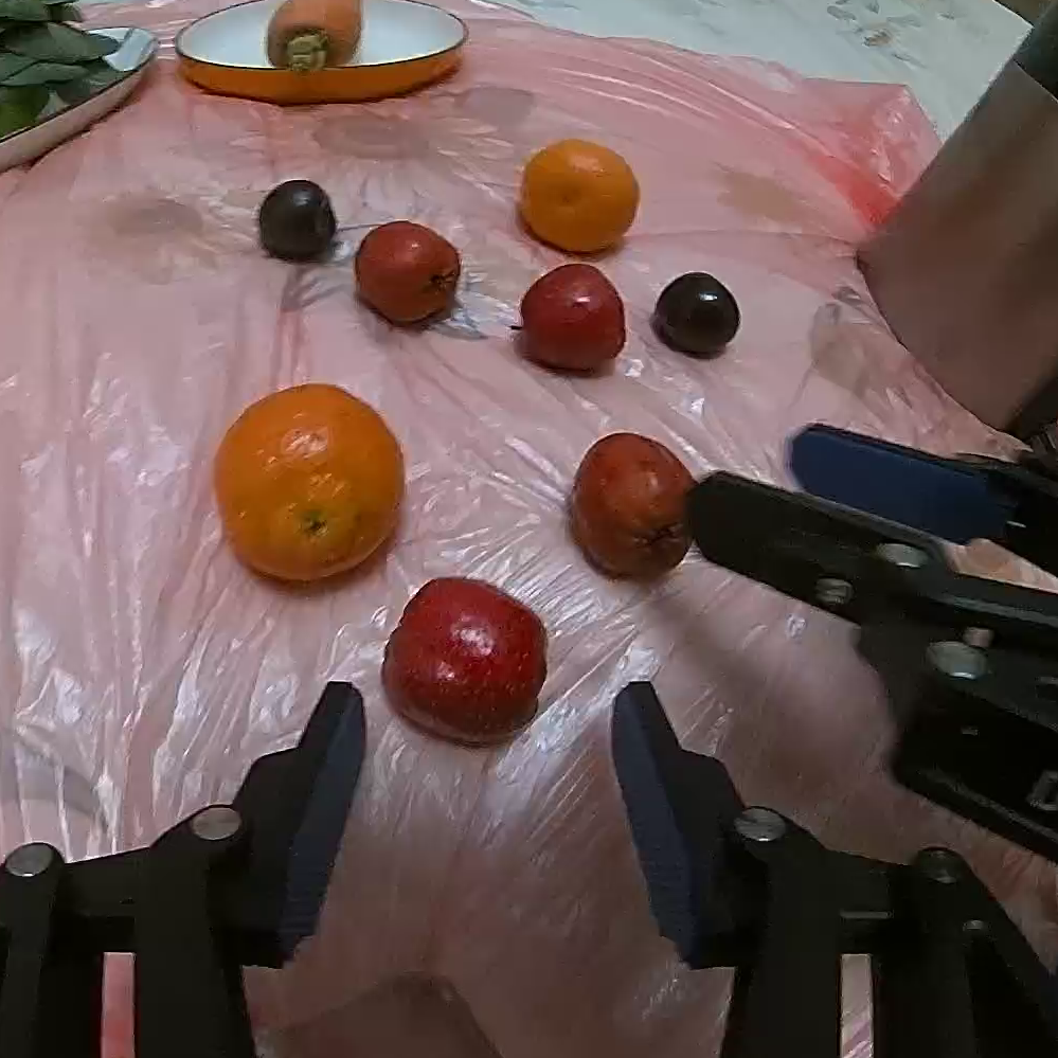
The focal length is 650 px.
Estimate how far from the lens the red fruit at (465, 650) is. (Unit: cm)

12.4

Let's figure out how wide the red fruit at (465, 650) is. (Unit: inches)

1.2

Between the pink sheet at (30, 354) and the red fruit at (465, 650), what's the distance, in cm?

15.5

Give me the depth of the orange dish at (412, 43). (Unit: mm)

300

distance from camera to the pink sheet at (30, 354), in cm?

15.4

